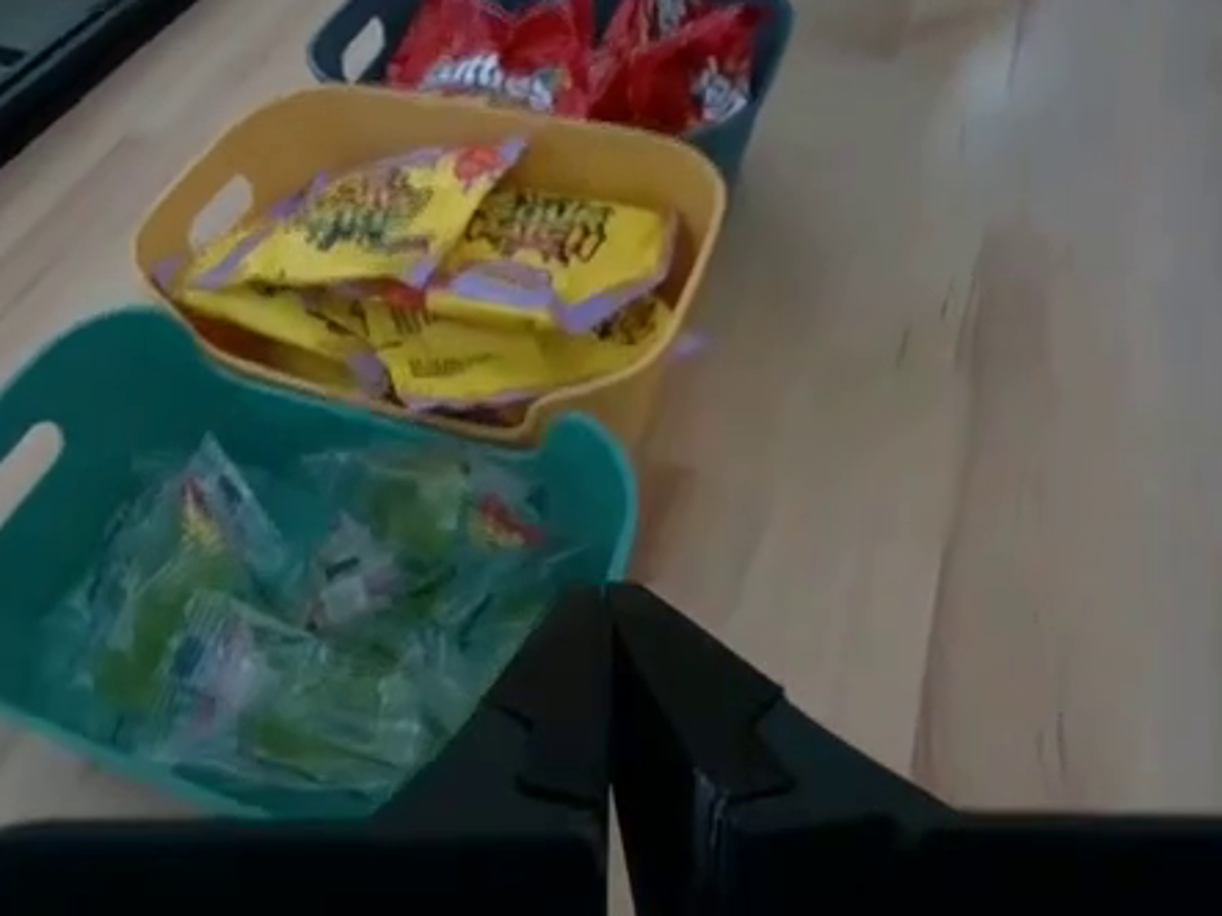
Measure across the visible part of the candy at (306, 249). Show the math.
True size: about 8.6 cm
Endpoints: (188, 283), (480, 200)
Size in pixels = sqrt((480 - 188)^2 + (283 - 200)^2) = 304 px
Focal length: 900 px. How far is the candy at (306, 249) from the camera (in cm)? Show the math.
Depth = focal length * true size / size in pixels = 900 * 8.6 / 304 = 25.5 cm
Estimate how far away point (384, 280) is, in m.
0.233
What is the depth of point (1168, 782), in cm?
19.9
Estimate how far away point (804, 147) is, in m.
0.348
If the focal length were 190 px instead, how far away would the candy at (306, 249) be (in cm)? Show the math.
Depth = focal length * true size / size in pixels = 190 * 8.6 / 304 = 5.4 cm
